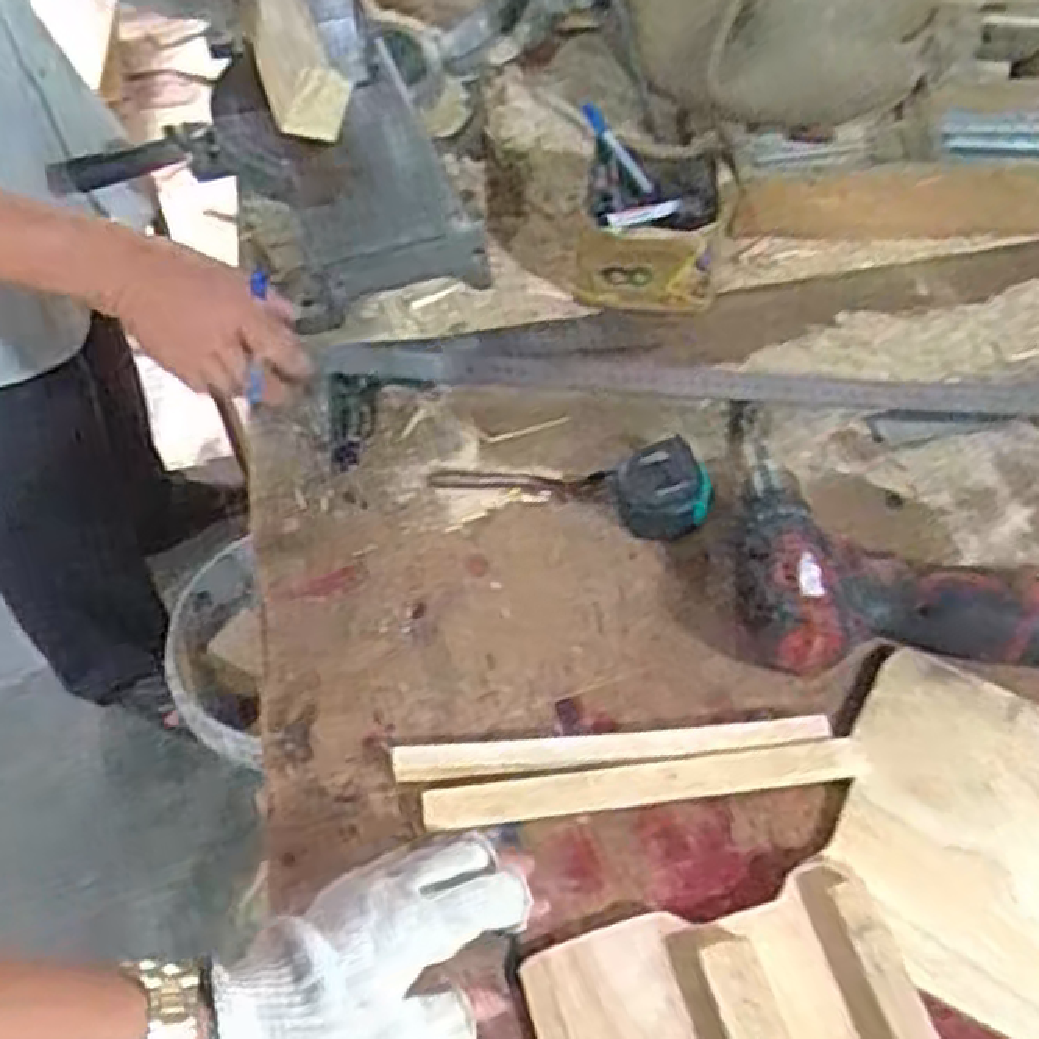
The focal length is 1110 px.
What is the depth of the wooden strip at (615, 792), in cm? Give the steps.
Endpoints: (421, 811), (865, 756)
Physical size ≈ 25.6 cm
Size in pixels = √((865 - 421)² + (811 - 756)²) = 447 px
Distance from the camera = focal length × physical size / size in pixels = 1110 × 25.6 / 447 = 63.6 cm
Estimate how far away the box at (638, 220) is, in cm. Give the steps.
Endpoints: (593, 102), (593, 306)
Physical size ≈ 15.7 cm
Size in pixels = 306 - 102 = 204 px
Distance from the camera = focal length × physical size / size in pixels = 1110 × 15.7 / 204 = 85.4 cm
